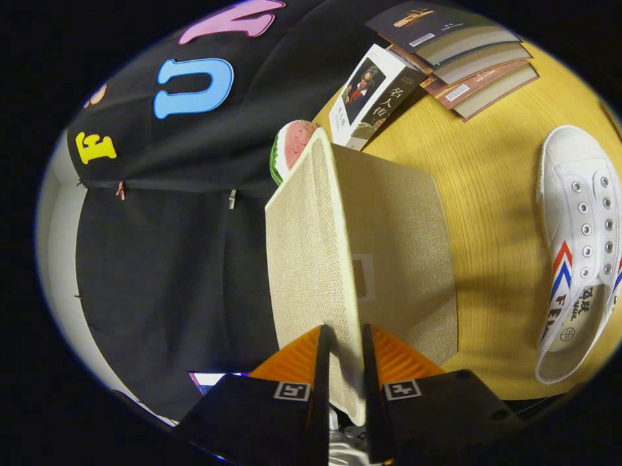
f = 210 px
> From where the camera stands, is pixel x=262, y=206 or pixel x=241, y=151 closer?
pixel x=241, y=151
> From where the camera stands, is pixel x=251, y=206 or pixel x=402, y=193 closer?
pixel x=402, y=193
> From where the camera stands, is pixel x=521, y=289 or pixel x=491, y=232 closer?
pixel x=521, y=289
> need distance pixel x=528, y=219 to pixel x=262, y=206
1099mm
> How much distance separates the camera from pixel x=528, y=219?
125mm
> Taking depth into account, what's the distance between pixel x=521, y=289 and pixel x=251, y=206?
1118mm
> How long would a straight line from pixel x=241, y=151 to pixel x=491, y=232 be?
942mm
